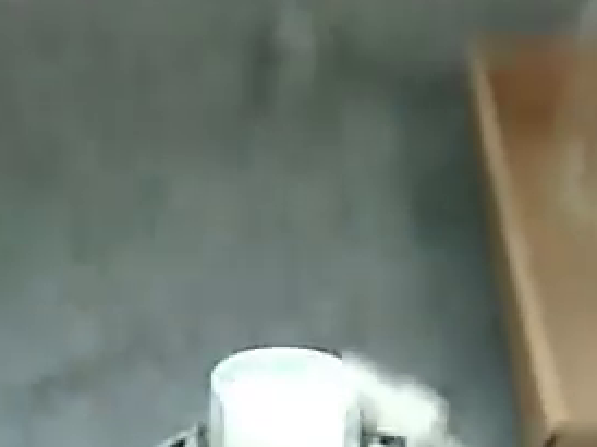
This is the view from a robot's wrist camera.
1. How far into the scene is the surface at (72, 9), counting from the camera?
~46.8 centimeters
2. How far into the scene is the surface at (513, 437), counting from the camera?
~33.9 centimeters
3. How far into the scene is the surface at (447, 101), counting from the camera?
~41.9 centimeters
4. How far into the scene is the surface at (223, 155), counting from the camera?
~41.4 centimeters
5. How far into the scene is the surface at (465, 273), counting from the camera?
~37.5 centimeters
